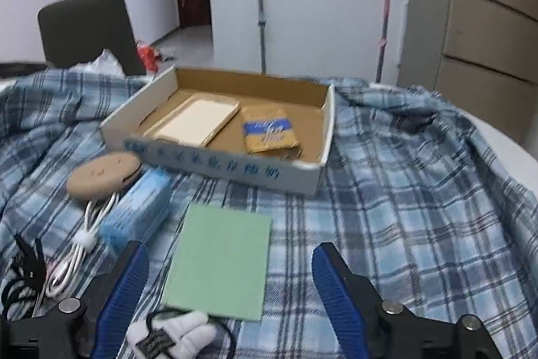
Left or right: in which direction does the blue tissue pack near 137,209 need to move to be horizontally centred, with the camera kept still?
Right
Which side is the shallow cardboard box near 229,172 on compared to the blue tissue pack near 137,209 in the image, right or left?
Right
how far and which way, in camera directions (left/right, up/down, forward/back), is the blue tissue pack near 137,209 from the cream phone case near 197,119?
2.9 centimetres to the left / 9.3 centimetres down / 16.6 centimetres back
